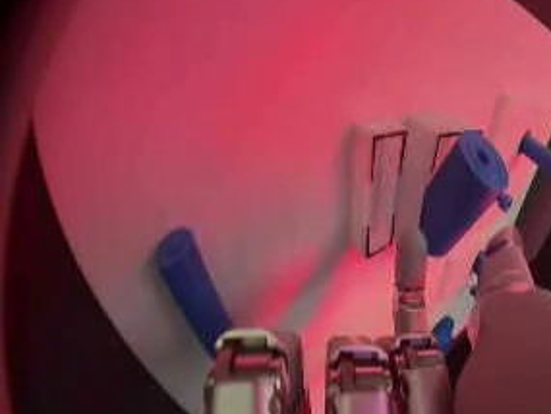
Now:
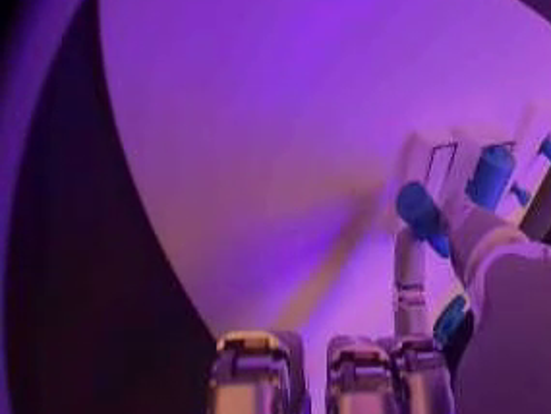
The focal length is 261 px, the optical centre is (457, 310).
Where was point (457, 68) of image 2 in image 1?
[401, 46]
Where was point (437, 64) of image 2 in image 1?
[375, 41]
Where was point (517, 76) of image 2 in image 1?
[481, 59]
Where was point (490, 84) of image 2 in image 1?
[447, 66]
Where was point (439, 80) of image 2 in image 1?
[380, 60]
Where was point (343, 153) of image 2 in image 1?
[266, 150]
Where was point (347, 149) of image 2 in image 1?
[271, 145]
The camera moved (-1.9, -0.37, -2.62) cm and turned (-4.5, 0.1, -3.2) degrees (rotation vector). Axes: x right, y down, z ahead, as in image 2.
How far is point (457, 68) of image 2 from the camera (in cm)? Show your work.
Match in image 1: (401, 46)
Lens distortion: too large to triangulate
Depth by eye ≈ 10.9 cm
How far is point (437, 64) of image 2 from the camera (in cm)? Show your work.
Match in image 1: (375, 41)
Lens distortion: too large to triangulate
Depth by eye ≈ 10.0 cm
